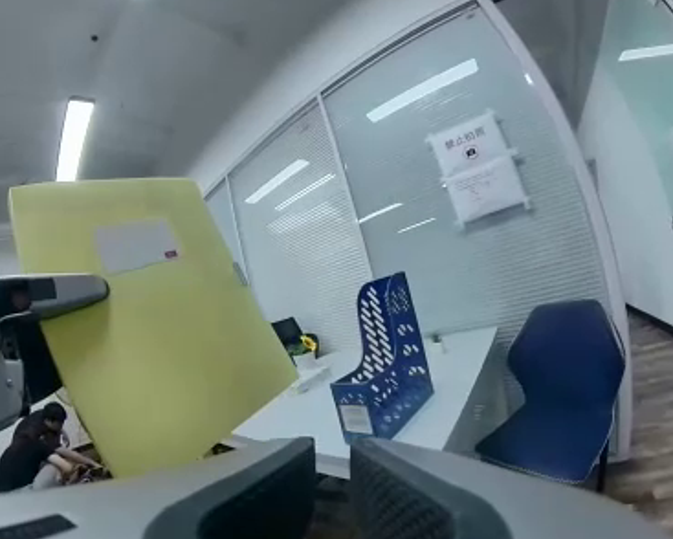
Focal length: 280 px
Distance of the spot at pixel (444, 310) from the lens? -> ~127.6 centimeters
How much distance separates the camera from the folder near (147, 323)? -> ~24.8 centimeters
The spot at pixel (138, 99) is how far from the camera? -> ~243.9 centimeters
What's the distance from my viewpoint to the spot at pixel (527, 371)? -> ~90.2 centimeters
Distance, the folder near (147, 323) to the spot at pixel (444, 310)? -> ~126.0 centimeters
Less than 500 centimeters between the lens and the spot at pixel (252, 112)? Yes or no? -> yes
